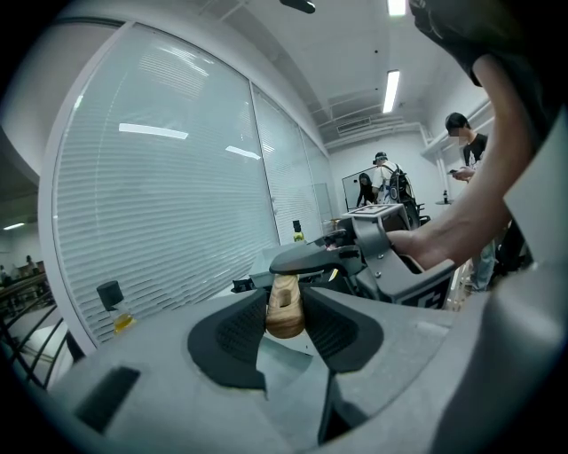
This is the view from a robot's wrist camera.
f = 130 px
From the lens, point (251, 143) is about 77.1cm away.
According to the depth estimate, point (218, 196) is 57.9cm from the camera.
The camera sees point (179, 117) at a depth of 39.8cm.
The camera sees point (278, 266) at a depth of 16.0cm.
